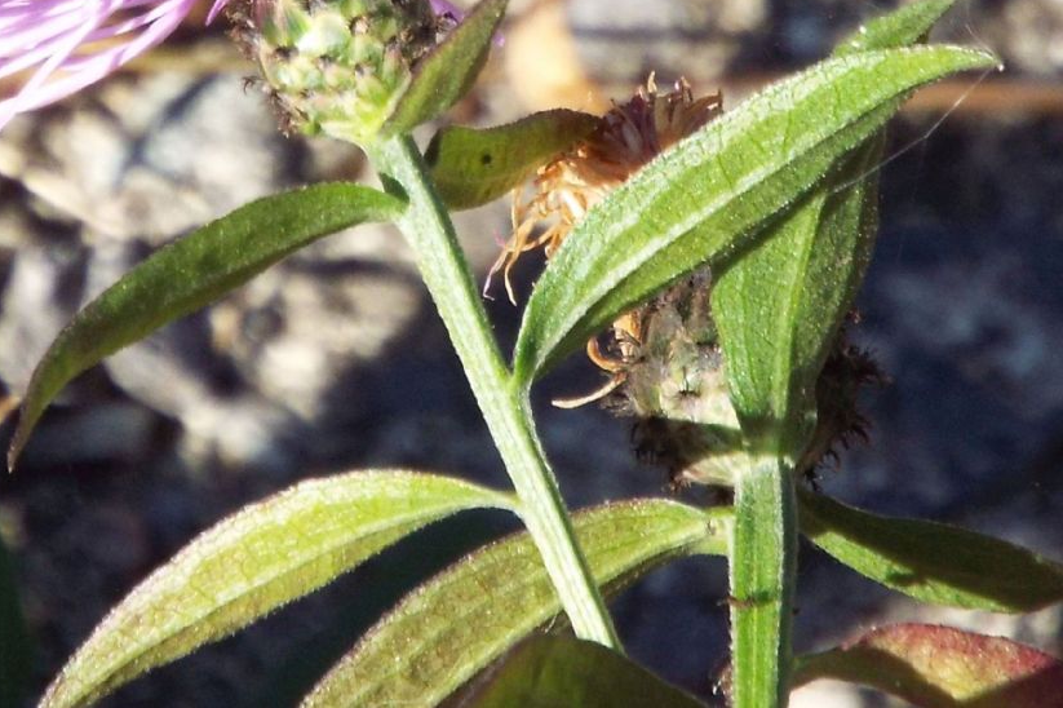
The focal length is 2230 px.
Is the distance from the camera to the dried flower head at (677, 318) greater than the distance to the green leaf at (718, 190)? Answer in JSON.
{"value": true}
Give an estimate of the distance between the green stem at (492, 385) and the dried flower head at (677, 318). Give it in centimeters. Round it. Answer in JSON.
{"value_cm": 3}
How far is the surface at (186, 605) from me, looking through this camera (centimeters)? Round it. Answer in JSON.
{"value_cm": 17}
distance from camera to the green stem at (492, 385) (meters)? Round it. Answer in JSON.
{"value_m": 0.16}
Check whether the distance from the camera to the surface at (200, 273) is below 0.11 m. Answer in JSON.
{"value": false}
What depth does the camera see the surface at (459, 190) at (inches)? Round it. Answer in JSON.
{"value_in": 7}
